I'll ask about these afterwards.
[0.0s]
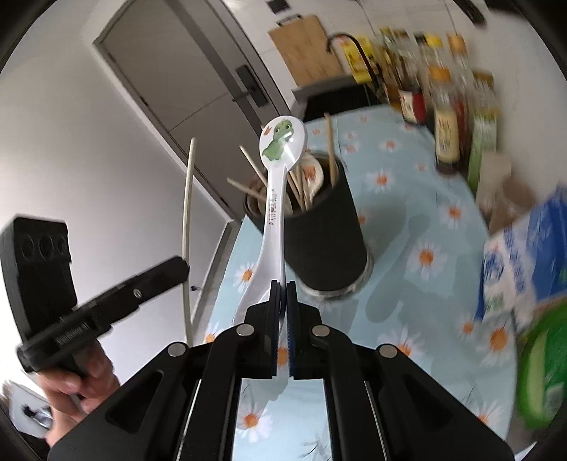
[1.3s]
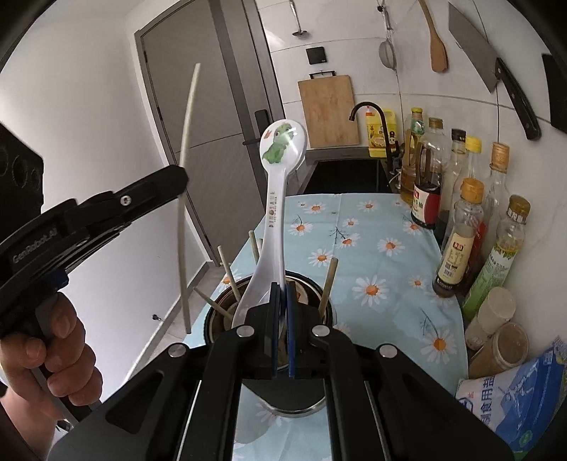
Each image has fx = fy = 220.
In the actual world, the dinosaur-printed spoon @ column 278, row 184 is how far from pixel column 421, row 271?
Best guess: 14.4 in.
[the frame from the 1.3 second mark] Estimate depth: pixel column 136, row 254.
48.6 in.
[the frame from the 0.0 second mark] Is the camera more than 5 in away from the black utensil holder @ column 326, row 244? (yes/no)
Yes
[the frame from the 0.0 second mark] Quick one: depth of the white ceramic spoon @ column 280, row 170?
About 4.9 in from the camera.
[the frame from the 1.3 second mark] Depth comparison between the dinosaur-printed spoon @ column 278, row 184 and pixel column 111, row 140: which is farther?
Pixel column 111, row 140 is the more distant one.
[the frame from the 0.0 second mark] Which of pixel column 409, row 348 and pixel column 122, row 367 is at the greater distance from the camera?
Farther: pixel column 122, row 367
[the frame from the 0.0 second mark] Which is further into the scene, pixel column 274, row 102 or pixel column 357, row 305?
Pixel column 274, row 102 is the more distant one.
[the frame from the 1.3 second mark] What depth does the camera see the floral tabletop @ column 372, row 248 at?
Roughly 17.1 in.
